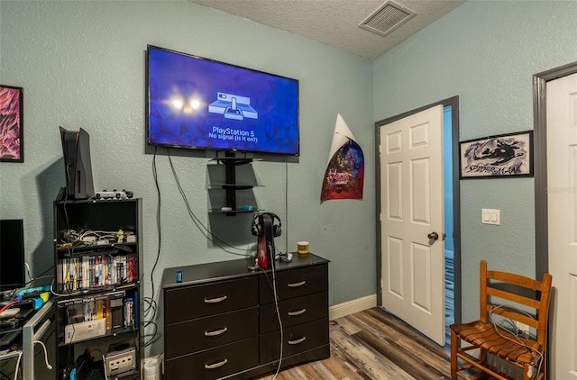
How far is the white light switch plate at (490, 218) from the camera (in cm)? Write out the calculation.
Edges: (481, 217), (500, 217)
True size ≈ 14.6 cm
Size in the image = 500 − 481 = 19 px
Focal length ≈ 260 px
Depth = focal length × true size ÷ size in the image = 260 × 14.6 ÷ 19 = 199.8 cm
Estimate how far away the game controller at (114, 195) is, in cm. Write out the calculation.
Edges: (95, 195), (133, 194)
True size ≈ 24.1 cm
Size in the image = √((133 − 95)² + (195 − 194)²) = 38 px
Depth = focal length × true size ÷ size in the image = 260 × 24.1 ÷ 38 = 164.9 cm
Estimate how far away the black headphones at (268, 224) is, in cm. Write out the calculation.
Edges: (251, 224), (281, 224)
True size ≈ 24.5 cm
Size in the image = 281 − 251 = 30 px
Depth = focal length × true size ÷ size in the image = 260 × 24.5 ÷ 30 = 212.3 cm
